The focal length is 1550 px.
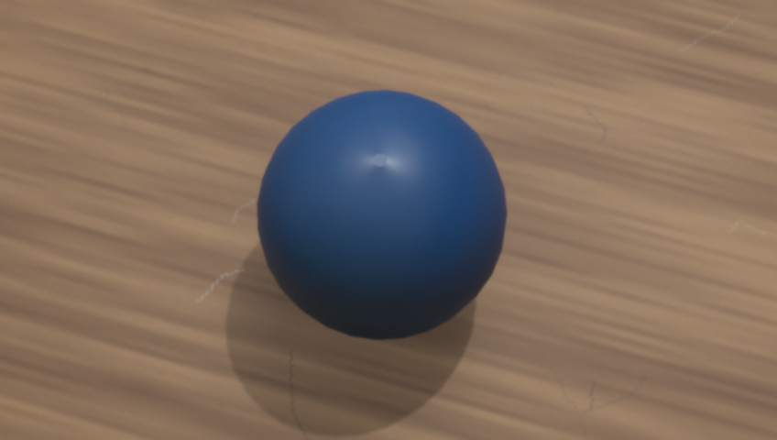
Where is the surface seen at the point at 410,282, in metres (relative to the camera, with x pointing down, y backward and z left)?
(0.013, -0.328, -0.005)

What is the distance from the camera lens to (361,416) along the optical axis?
36.2 cm

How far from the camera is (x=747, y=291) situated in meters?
0.374

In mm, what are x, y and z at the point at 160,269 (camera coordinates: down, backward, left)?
(12, -378, 56)

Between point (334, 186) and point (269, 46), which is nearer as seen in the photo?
point (334, 186)

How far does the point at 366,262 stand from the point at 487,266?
0.101ft

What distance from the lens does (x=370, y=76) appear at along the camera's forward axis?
1.308 feet

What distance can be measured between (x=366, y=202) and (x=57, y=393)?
0.096 m

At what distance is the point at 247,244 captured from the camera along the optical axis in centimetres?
38.0

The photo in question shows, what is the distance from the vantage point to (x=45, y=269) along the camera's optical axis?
1.241 ft

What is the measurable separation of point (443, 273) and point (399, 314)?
0.044 ft

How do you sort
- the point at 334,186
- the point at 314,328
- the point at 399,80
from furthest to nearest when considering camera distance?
the point at 399,80, the point at 314,328, the point at 334,186

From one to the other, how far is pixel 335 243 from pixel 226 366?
0.058m

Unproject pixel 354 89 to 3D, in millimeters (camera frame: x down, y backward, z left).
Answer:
(-34, -397, 9)

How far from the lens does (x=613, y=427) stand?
361 millimetres

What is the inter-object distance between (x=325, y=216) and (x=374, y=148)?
18 millimetres

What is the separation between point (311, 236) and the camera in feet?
1.077

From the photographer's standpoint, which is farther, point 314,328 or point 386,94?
point 314,328

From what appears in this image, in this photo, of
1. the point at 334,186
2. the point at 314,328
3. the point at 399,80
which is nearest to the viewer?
the point at 334,186

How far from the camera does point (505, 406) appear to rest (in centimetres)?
36.3

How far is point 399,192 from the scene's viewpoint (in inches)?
12.76

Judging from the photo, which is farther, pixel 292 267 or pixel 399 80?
pixel 399 80
